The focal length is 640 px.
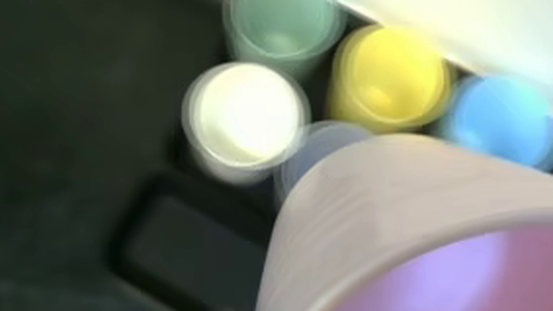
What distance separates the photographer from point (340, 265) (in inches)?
3.26

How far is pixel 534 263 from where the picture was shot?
147 millimetres

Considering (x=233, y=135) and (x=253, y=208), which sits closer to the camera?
(x=233, y=135)

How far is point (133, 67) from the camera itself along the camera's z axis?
522 millimetres

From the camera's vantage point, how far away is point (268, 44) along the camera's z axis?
0.464 m

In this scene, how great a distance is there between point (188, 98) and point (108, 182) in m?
0.096

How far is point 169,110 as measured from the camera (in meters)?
0.514

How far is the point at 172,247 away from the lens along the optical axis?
47.7 cm

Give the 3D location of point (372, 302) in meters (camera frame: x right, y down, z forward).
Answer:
(0.023, 0.036, 0.158)

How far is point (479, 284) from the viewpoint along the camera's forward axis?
0.156 metres

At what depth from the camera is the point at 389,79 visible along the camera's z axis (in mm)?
463

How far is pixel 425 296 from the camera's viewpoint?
15.8 centimetres

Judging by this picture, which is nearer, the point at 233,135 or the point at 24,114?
the point at 233,135

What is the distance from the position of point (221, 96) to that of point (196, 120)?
27 millimetres

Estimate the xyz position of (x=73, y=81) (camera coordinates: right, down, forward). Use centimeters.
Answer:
(-16.8, -6.1, 50.9)

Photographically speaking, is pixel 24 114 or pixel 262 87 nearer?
pixel 262 87

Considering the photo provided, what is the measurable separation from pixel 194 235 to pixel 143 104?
0.116m

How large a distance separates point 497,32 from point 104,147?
300mm

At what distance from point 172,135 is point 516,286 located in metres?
0.386

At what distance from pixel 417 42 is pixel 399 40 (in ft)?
0.043

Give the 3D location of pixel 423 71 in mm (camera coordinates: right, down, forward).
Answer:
(104, -60, 465)
